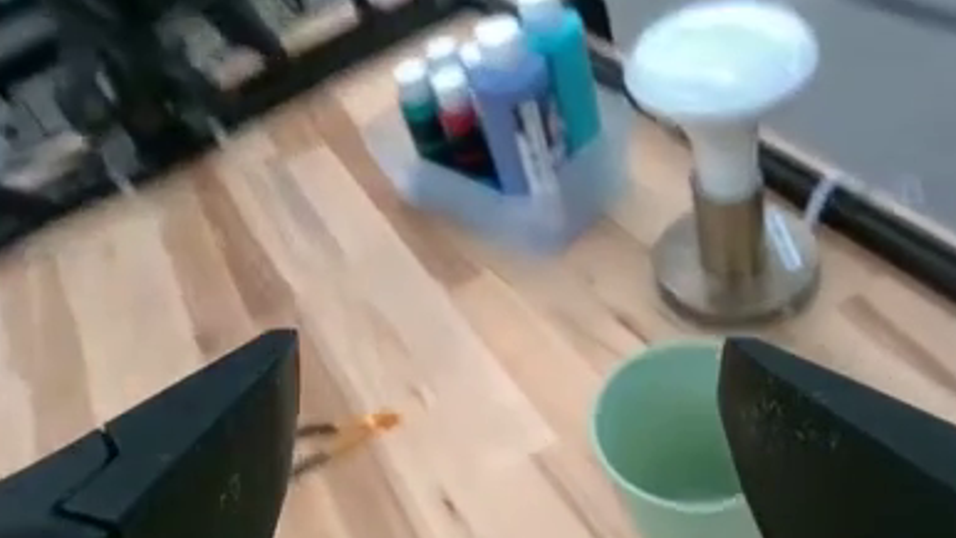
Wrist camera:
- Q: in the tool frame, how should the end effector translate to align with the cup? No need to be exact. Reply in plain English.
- Depth aside, aligning with the cup needs a move of 95 mm right and 173 mm down.
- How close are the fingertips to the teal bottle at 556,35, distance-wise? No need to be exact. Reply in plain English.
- The teal bottle at 556,35 sits 444 mm from the gripper's fingertips.
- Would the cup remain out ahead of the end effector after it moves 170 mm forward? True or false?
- true
